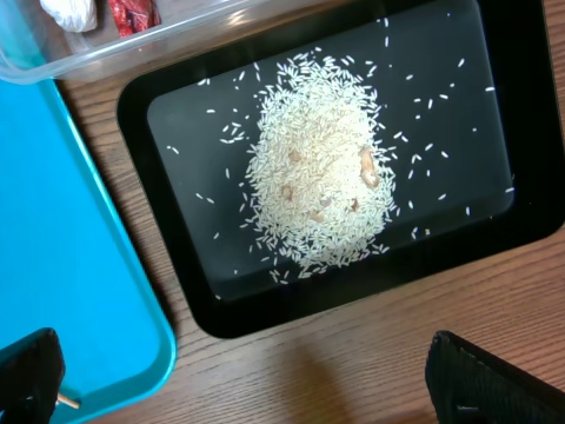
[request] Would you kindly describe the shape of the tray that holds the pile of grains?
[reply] It is a rectangle with rounded corners.
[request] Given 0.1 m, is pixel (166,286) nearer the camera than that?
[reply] no
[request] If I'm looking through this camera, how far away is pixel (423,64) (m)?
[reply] 0.282 m
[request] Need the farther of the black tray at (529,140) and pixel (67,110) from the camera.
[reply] the black tray at (529,140)
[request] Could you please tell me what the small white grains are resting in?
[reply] The black tray
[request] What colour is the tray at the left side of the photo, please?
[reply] Bright blue
